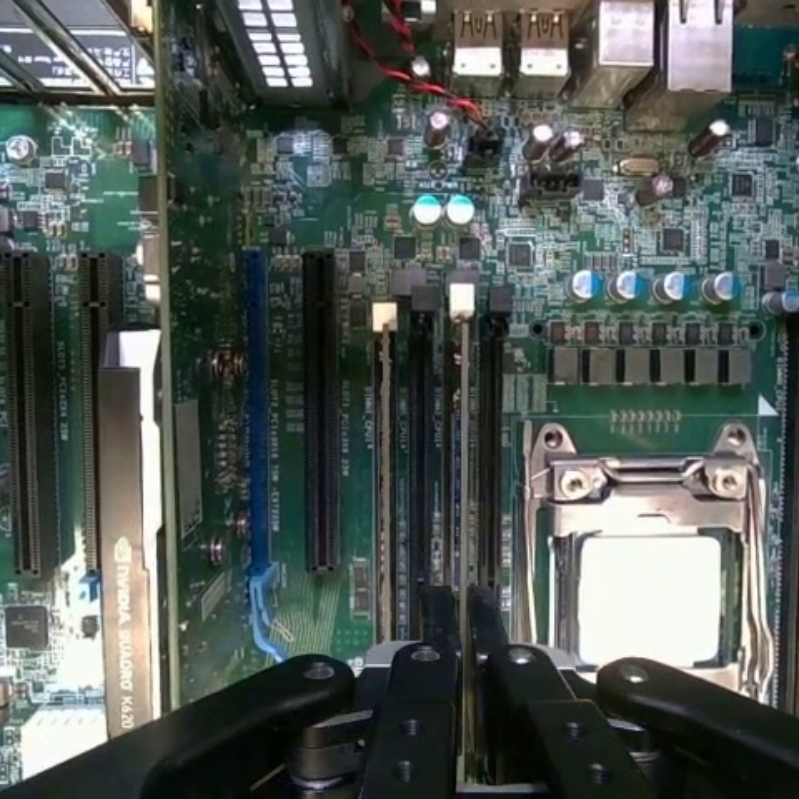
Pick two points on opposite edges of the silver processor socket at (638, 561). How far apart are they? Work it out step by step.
True span ~ 7.3 cm
Endpoints: (523, 562), (763, 560)
Span in pixels = sqrt((763 - 523)**2 + (562 - 560)**2) = 240 px
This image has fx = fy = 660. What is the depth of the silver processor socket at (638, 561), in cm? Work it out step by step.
Depth = focal length * true span / span in pixels = 660 * 7.3 / 240 = 20.1 cm
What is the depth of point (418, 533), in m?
0.192
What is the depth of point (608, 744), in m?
0.079
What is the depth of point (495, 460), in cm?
19.1
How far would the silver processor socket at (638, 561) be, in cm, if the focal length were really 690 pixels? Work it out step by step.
Depth = focal length * true span / span in pixels = 690 * 7.3 / 240 = 21.0 cm
